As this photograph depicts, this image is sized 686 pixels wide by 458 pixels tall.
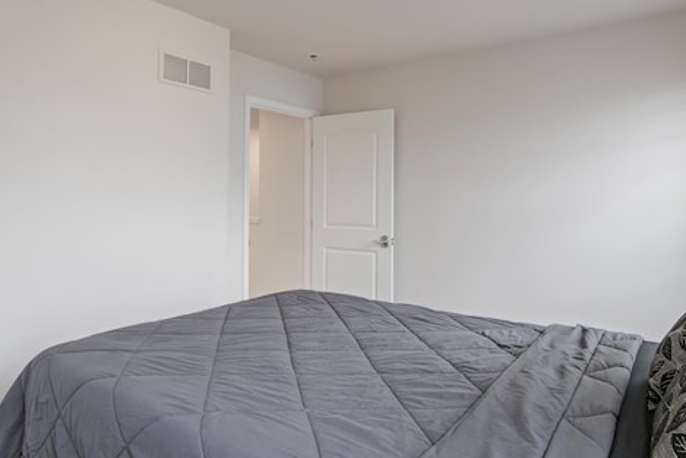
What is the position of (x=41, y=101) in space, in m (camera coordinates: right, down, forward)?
(-1.50, -0.63, 2.32)

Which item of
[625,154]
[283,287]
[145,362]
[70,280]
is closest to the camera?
[145,362]

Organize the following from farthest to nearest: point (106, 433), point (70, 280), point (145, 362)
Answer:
1. point (70, 280)
2. point (145, 362)
3. point (106, 433)

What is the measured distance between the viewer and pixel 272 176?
4978 millimetres

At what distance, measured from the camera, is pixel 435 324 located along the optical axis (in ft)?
7.05

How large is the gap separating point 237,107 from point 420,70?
1533 mm

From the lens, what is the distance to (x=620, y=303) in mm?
3225

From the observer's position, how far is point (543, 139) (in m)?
3.45

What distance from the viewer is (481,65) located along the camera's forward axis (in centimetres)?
367

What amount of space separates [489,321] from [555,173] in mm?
1671

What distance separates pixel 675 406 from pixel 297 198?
12.9 feet

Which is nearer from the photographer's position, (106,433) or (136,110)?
(106,433)

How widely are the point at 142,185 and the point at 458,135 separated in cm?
238

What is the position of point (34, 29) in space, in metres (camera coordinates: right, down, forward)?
(-1.52, -0.98, 2.27)

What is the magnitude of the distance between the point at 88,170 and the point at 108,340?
3.76 feet

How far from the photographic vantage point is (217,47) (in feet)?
10.5

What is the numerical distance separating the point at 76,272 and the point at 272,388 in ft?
5.49

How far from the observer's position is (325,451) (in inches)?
41.8

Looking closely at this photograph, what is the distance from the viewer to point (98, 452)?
1.29 m

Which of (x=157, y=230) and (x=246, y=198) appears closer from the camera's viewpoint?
(x=157, y=230)

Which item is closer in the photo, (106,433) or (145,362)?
(106,433)

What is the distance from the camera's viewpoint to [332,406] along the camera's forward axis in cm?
129

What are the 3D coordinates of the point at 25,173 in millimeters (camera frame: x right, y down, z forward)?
(-1541, -271, 2284)
